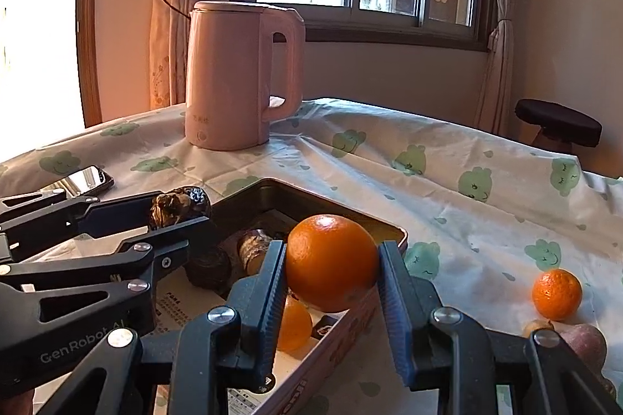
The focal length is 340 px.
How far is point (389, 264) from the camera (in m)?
0.10
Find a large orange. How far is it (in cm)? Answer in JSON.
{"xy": [330, 251], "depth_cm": 10.5}
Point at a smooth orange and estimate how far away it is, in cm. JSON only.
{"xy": [555, 288], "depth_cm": 21.1}
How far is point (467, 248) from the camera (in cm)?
30.3
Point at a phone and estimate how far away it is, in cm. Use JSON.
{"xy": [90, 181], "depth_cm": 35.0}
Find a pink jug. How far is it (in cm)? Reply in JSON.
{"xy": [229, 113], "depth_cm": 46.9}
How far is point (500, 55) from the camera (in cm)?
202.7
